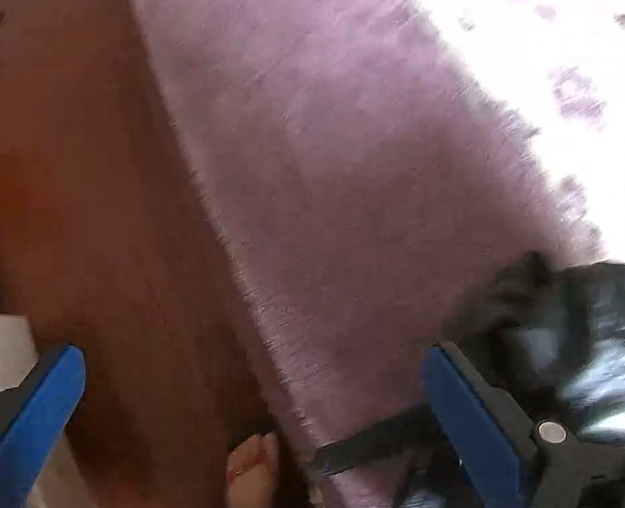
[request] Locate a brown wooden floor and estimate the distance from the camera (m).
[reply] (87,171), 0.651 m
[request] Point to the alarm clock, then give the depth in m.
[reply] can't see any alarm clock
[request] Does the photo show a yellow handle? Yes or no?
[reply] no
